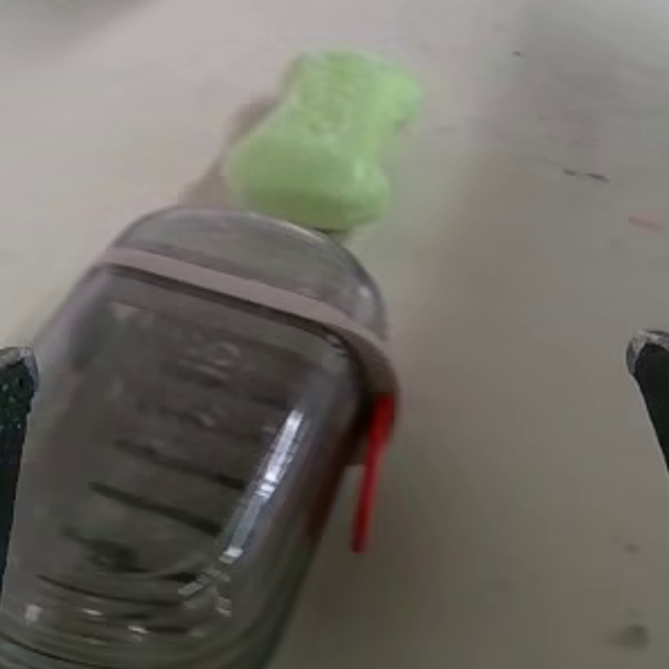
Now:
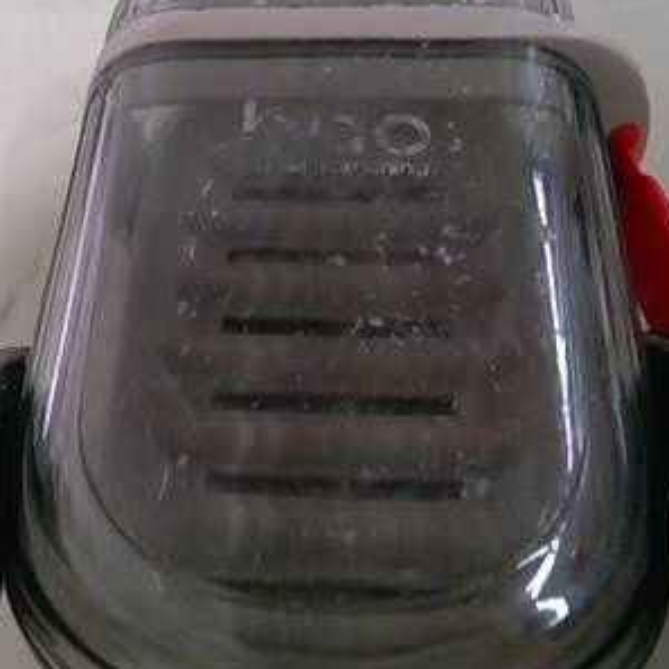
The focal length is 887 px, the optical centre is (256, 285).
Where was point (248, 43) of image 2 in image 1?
[174, 278]
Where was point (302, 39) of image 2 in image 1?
[205, 285]
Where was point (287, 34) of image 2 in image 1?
[198, 279]
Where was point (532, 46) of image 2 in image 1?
[336, 329]
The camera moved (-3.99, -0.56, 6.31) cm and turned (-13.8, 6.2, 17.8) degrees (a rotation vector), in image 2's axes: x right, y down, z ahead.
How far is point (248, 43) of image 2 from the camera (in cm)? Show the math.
Match in image 1: (174, 278)
Lens distortion: small
With the camera's turn undone = (174, 278) rotated by (13.8, -6.2, -17.8) degrees = (41, 104)
Disparity in x = 41 − 248 = -207 px
Pixels from centre = 41 − 256 = -215 px
Depth = (focal length × move right − pixels from centre × move ahead) ÷ disparity = (887 × (-3.99) − (-215) × 6.31) ÷ (-207) = (-3539.13 − (-1356.65)) ÷ (-207) = -2182.48 ÷ (-207) = 10.5 cm
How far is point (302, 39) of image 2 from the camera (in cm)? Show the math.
Match in image 1: (205, 285)
Lens distortion: small
With the camera's turn undone = (205, 285) rotated by (13.8, -6.2, -17.8) degrees = (75, 101)
Disparity in x = 75 − 302 = -227 px
Pixels from centre = 75 − 256 = -181 px
Depth = (focal length × move right − pixels from centre × move ahead) ÷ disparity = (887 × (-3.99) − (-181) × 6.31) ÷ (-227) = (-3539.13 − (-1142.11)) ÷ (-227) = -2397.02 ÷ (-227) = 10.6 cm
